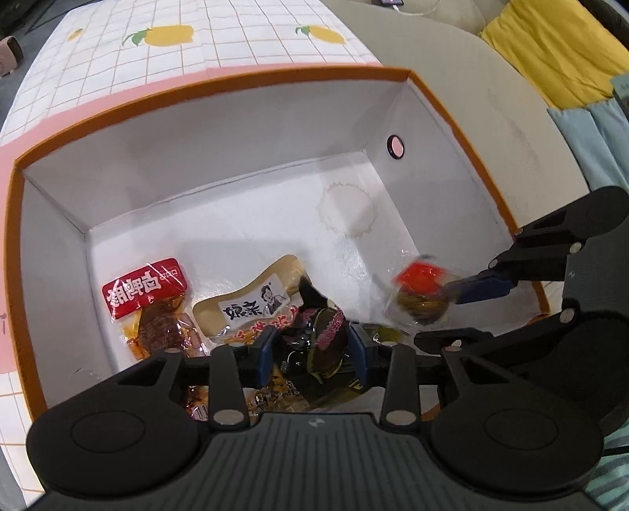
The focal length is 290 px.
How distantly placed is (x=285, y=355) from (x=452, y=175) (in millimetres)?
176

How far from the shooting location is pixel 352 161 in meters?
0.28

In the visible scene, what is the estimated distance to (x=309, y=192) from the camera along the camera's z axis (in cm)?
26.2

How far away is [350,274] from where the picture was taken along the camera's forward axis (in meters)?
0.25

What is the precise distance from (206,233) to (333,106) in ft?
0.47

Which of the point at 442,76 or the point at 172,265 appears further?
the point at 442,76

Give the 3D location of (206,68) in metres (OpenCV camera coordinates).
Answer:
(-0.136, -0.242, 0.288)

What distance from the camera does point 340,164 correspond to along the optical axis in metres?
0.28

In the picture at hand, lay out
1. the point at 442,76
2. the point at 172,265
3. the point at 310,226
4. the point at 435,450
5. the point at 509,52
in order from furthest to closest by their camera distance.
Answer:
1. the point at 509,52
2. the point at 442,76
3. the point at 310,226
4. the point at 172,265
5. the point at 435,450

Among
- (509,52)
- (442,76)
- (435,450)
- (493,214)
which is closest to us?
(435,450)

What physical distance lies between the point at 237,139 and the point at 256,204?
0.06 meters

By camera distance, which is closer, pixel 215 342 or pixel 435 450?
pixel 435 450

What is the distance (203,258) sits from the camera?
8.74 inches

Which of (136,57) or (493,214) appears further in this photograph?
(136,57)

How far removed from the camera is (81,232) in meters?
0.19

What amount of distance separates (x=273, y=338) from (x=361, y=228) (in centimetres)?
16.4

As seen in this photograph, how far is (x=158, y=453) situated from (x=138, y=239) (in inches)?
8.34

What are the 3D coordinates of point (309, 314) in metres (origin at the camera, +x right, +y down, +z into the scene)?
(-0.003, 0.026, 0.145)

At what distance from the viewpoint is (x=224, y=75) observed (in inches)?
11.37

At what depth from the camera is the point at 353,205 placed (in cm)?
26.9

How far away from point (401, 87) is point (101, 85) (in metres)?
0.36

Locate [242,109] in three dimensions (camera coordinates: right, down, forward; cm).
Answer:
(-4.8, -10.1, 17.2)

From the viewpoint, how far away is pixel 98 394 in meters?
0.06
